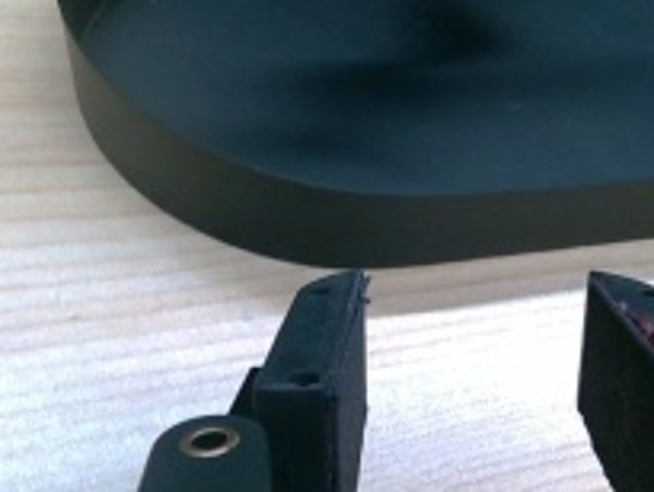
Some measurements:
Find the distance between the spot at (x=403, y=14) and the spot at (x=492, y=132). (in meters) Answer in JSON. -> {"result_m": 0.062}
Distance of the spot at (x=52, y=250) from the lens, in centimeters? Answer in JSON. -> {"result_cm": 17.3}
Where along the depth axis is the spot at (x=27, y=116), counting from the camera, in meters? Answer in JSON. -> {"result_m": 0.198}
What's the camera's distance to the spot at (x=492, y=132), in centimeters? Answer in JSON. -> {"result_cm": 22.0}
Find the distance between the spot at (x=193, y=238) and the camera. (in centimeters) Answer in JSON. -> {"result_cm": 18.1}
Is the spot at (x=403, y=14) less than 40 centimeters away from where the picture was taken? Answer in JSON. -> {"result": true}
